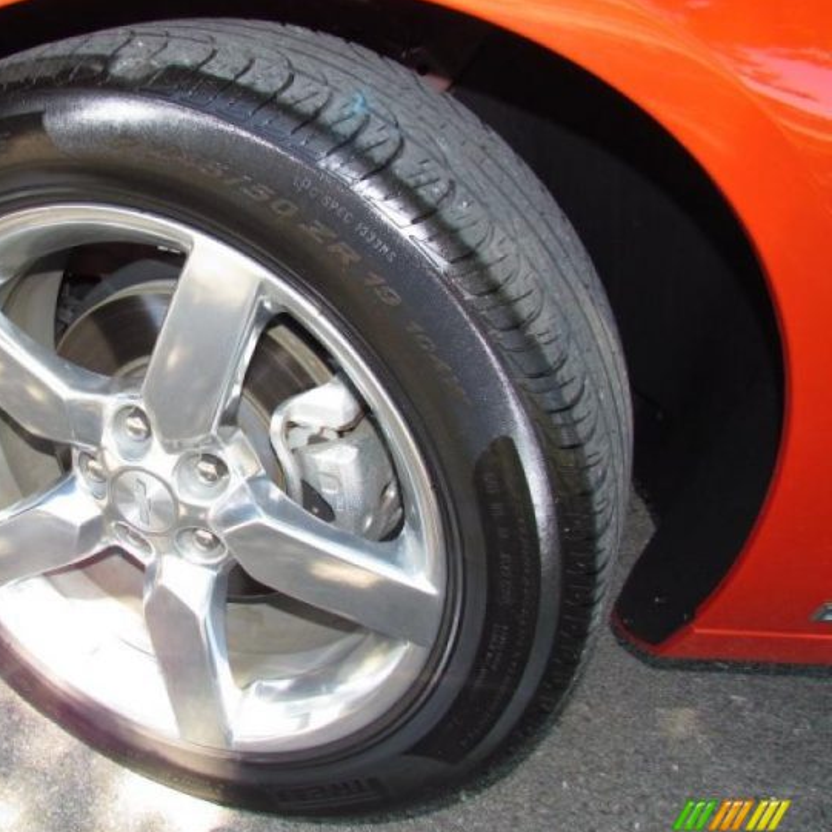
How far does the wheel well lie from the point of view of this shot? Reply in plain English.
Answer:
5.3 feet or so.
Of the black rubber tire located at (374, 272) and the brake caliper, which one is farther from the camera? Reply in plain English.
Answer:
The brake caliper, I'd say.
how far away is the tire located at (362, 309) from the camera in this shot
Reply in plain English.
Answer:
It's about 4.3 feet away.
Estimate how far the brake caliper located at (336, 460) lies from the tire located at (362, 309) in the physical scene. Reply in plain English.
Answer:
It comes to 0.8 feet.
I'm wondering how far point (317, 306) is from the black rubber tire located at (374, 272). Reply in plain English.
Answer:
Estimated: 0.2 feet.
Can you tell how far point (317, 306) is from the camera? Reply in plain English.
Answer:
That's 4.3 feet.
the depth at point (317, 566)? Reply in plain English.
Answer:
Somewhere near 4.8 feet.
